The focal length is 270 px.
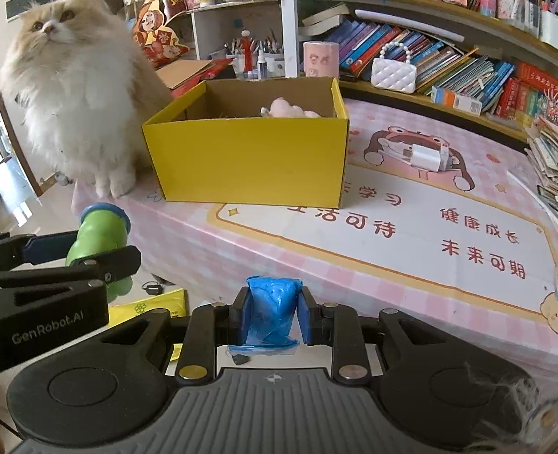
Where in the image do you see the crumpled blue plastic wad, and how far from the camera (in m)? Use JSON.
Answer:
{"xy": [271, 311], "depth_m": 0.130}

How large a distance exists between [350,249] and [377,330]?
0.215 m

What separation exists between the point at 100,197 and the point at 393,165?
510mm

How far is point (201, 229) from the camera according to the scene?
32.7cm

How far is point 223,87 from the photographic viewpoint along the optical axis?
0.448 meters

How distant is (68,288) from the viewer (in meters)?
0.079

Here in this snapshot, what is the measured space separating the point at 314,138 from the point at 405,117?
473mm

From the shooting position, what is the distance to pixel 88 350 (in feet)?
0.173

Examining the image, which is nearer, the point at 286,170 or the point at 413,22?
the point at 286,170

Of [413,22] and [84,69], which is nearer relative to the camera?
[84,69]

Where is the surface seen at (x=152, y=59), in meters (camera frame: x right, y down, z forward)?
(-0.510, -0.683, 0.864)

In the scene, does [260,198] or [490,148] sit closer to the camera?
[260,198]

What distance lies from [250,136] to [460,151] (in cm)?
46.7

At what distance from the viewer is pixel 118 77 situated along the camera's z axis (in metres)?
0.275

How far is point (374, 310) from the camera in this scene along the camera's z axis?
0.834 ft

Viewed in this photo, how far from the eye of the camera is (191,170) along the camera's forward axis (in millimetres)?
328

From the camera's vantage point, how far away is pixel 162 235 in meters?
0.376

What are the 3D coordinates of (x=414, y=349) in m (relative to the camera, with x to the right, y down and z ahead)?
(0.037, 0.033, 0.062)
